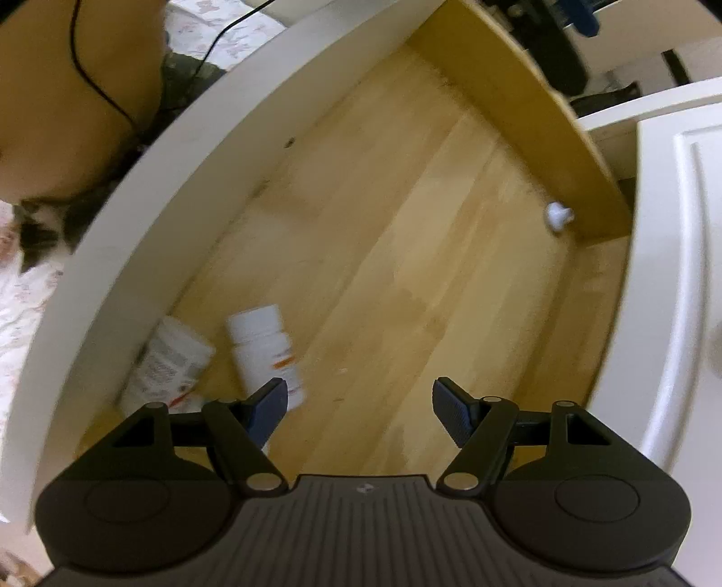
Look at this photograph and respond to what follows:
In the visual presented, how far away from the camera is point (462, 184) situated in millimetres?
247

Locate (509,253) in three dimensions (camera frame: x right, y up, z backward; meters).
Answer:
(0.125, 0.044, -0.262)

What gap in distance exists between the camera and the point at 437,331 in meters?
0.234

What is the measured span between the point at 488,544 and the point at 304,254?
18.5 cm

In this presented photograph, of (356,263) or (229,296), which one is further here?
(356,263)

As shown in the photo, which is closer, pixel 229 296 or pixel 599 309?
pixel 229 296

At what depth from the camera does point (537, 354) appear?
0.273 m

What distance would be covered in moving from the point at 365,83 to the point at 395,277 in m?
0.155

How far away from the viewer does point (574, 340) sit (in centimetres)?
26.3

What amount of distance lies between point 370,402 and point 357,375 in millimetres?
21

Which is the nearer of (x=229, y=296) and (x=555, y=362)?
(x=229, y=296)

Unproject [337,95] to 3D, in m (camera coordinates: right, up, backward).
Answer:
(-0.017, 0.144, -0.196)

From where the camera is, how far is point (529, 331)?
0.882ft

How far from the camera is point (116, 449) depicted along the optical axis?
5.4 centimetres

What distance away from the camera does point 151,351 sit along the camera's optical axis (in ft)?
0.513

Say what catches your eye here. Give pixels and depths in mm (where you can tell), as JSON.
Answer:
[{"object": "grey label", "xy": [169, 366], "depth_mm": 156}, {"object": "black cable", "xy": [116, 105]}, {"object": "orange label", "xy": [284, 363], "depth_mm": 185}]

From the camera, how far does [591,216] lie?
273mm

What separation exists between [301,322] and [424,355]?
89 mm
